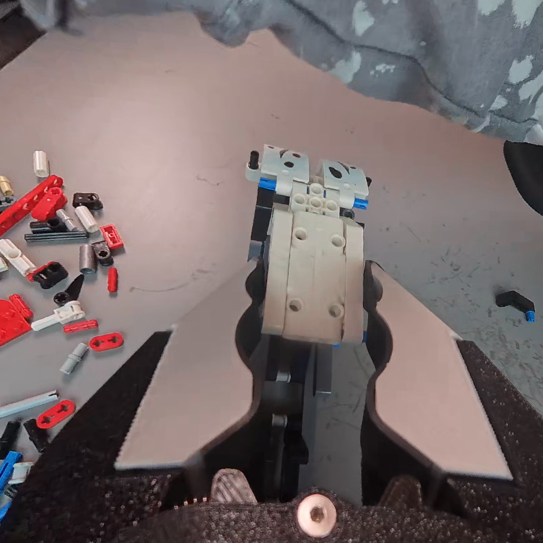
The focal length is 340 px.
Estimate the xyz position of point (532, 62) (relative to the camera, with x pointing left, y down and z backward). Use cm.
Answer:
(-10.6, -8.4, -13.0)

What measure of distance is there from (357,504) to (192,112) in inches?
12.16

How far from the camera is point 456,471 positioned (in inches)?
2.16

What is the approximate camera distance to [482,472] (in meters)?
0.05

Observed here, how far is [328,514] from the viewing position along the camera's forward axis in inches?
1.93

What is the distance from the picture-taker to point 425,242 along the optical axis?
0.886 ft

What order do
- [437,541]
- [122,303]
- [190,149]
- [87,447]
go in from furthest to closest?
1. [190,149]
2. [122,303]
3. [87,447]
4. [437,541]

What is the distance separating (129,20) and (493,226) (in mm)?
384

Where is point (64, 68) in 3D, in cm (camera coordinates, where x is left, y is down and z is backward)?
(15.6, -15.5, -29.9)

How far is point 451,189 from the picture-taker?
309 mm

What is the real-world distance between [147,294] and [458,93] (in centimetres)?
19.0

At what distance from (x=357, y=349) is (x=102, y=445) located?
173 mm

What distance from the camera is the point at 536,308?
25.3 cm

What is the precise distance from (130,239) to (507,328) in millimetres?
282

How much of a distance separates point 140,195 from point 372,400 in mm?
225

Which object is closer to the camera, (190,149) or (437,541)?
(437,541)

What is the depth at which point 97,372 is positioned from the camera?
18.7cm

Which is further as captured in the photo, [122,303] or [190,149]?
[190,149]

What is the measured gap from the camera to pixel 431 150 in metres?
0.33

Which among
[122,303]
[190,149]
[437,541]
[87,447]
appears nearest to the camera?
[437,541]

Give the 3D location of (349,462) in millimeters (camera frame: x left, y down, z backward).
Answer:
(-45, 109, -177)

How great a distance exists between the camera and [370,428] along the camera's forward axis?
68 millimetres
